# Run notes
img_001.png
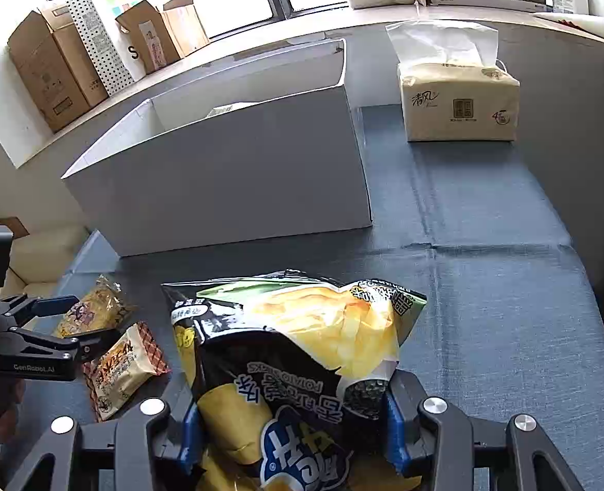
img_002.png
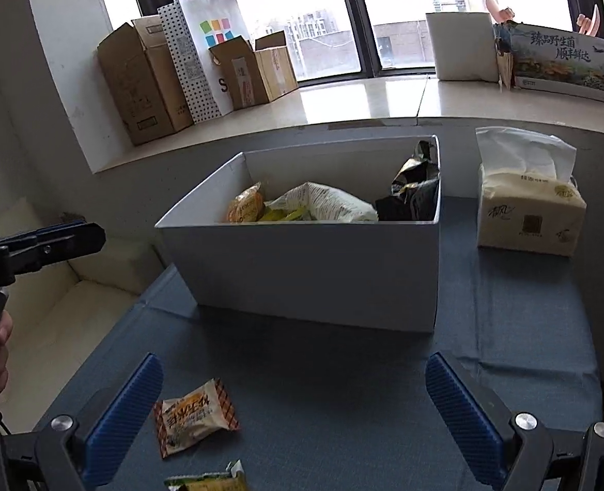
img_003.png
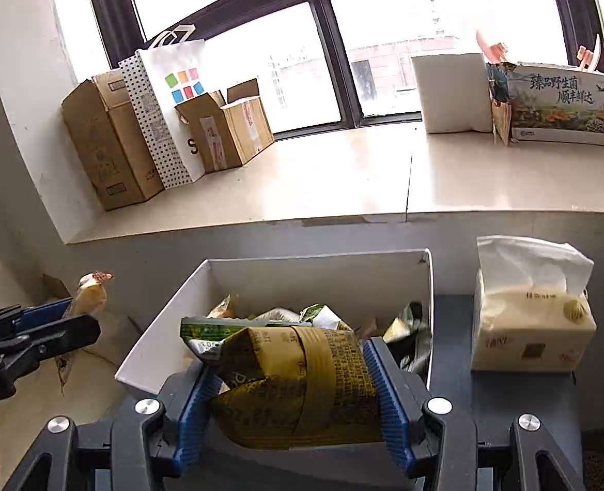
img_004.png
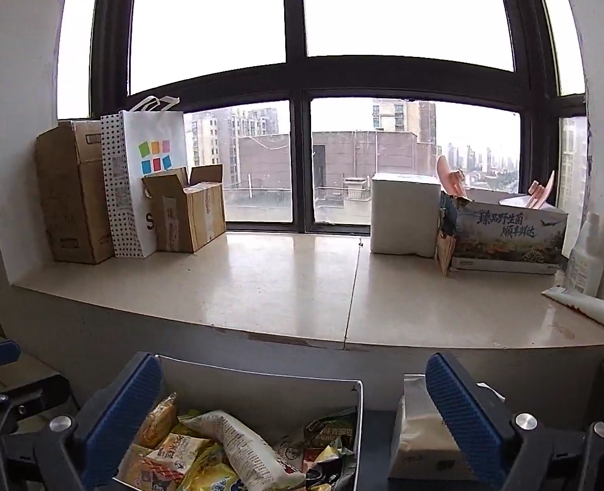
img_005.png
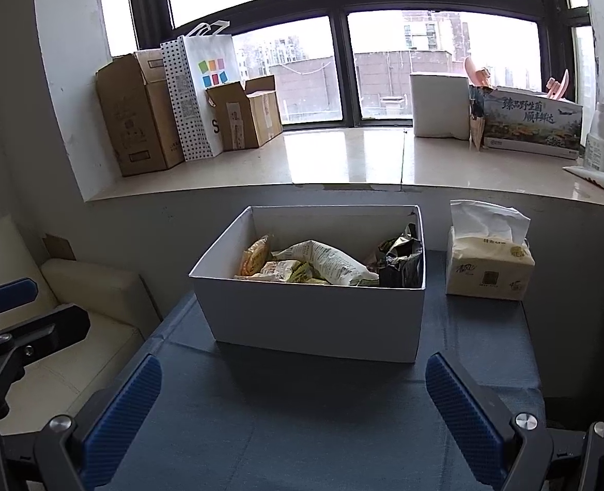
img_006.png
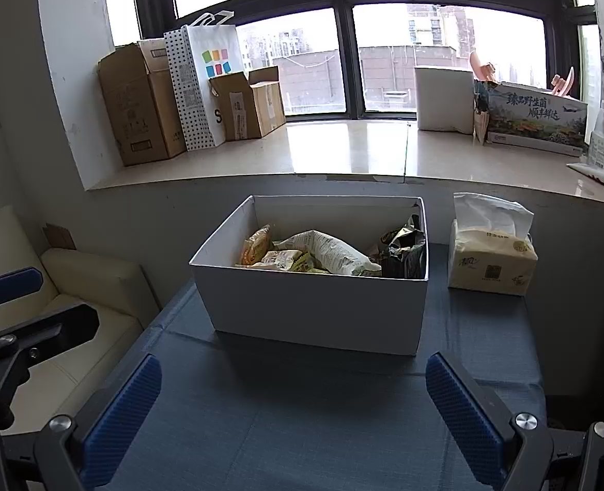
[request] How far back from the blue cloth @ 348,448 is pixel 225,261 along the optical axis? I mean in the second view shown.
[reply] 107 millimetres farther.
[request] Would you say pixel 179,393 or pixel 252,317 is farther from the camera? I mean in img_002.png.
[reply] Pixel 252,317 lies farther out.
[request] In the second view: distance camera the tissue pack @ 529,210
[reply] The depth is 286 millimetres.
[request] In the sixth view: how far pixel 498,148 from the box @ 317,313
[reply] 619 millimetres or so.
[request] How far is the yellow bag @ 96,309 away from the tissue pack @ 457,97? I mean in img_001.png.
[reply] Around 418 millimetres, point to point.
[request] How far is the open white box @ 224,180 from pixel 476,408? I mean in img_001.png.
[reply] It's about 231 millimetres.
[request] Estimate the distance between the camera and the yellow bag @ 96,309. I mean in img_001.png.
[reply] The depth is 249 millimetres.
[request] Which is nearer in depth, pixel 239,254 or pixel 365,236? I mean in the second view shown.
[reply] Pixel 365,236 is nearer.
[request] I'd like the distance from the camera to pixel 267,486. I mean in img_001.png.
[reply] Pixel 267,486 sits about 69 millimetres away.
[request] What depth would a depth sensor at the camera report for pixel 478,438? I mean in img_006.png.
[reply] Estimated at 64 millimetres.
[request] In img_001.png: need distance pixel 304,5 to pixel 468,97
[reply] Roughly 789 millimetres.
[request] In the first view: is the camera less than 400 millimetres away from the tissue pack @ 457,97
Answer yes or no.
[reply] yes
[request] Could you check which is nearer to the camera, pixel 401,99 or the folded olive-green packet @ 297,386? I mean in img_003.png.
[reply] The folded olive-green packet @ 297,386 is closest.
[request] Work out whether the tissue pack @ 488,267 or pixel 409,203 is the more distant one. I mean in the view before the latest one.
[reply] That would be pixel 409,203.
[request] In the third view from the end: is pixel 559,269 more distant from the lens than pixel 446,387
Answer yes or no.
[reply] yes
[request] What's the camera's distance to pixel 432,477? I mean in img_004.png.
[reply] It's roughly 298 millimetres from the lens.
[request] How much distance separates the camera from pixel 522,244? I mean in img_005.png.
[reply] Maybe 400 millimetres.
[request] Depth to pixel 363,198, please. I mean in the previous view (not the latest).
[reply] Approximately 563 millimetres.
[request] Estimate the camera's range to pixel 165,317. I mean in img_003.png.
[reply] 339 millimetres.
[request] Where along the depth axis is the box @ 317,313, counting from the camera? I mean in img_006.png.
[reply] Estimated at 363 millimetres.
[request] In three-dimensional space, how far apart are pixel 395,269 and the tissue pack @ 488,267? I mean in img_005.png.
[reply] approx 172 millimetres
